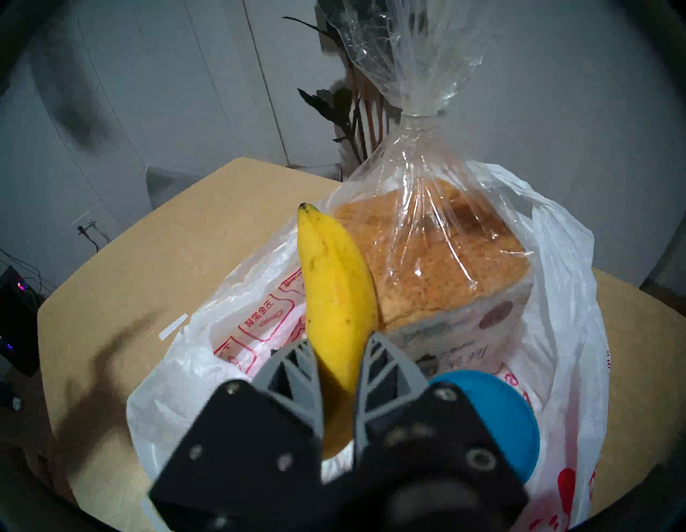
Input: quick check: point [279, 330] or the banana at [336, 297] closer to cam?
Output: banana at [336, 297]
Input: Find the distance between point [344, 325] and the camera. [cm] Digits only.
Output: 10.7
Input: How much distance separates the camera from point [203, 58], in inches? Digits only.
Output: 68.3
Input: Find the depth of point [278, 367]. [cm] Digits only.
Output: 9.0
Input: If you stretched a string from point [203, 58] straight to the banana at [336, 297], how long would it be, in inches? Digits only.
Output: 99.9
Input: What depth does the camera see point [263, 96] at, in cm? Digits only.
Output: 187.9
